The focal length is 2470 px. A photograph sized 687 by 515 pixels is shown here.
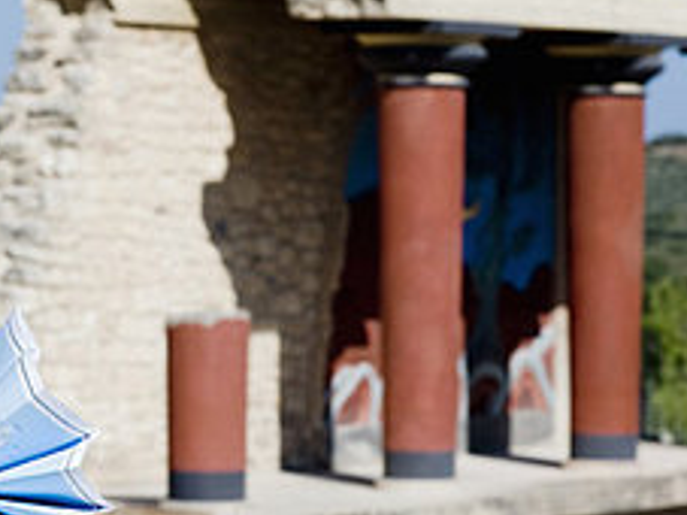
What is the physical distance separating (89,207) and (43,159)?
14.4 inches

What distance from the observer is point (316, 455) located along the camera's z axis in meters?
14.9

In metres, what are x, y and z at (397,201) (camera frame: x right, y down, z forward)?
(0.29, -0.30, 13.42)

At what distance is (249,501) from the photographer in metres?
12.5

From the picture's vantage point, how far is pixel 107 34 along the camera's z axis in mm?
13625

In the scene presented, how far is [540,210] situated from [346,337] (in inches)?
79.5

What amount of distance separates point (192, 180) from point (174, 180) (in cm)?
15

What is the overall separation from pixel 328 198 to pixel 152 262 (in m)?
1.48

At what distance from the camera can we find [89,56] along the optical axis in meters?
13.6

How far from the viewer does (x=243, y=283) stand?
14545mm

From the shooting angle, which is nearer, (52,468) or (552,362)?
(52,468)

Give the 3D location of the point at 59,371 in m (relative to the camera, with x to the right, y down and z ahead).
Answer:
(-1.55, 0.62, 13.42)

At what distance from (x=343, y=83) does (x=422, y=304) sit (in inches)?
86.6

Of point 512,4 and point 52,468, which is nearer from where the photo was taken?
point 52,468

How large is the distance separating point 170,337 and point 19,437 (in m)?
9.32

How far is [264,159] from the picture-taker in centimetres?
1464

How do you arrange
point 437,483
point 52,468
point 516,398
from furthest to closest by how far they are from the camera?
point 516,398 > point 437,483 > point 52,468

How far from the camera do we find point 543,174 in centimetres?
1630

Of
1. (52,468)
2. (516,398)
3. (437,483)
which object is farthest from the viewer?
(516,398)

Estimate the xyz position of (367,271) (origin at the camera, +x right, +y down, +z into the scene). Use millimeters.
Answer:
(145, 82, 15019)

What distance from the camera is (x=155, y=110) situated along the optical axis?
45.7ft

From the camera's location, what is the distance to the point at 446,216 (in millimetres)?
13449
